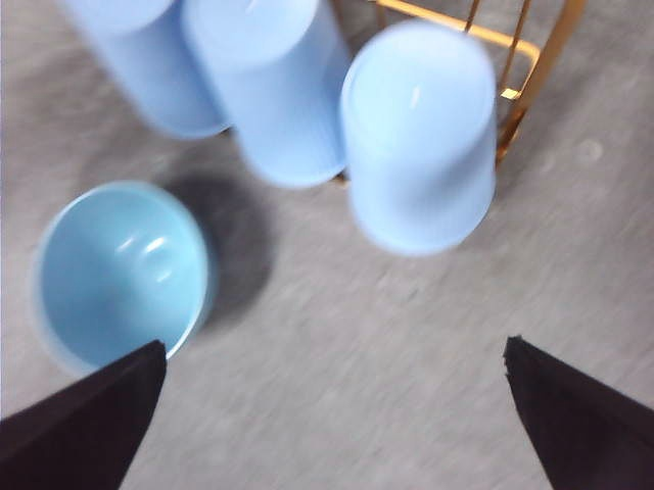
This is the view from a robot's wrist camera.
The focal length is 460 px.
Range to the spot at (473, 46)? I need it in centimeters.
16.7

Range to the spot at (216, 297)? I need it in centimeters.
33.2

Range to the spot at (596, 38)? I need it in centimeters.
29.2

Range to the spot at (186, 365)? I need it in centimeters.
33.2

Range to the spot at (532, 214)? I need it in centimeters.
29.2

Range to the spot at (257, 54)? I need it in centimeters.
18.2

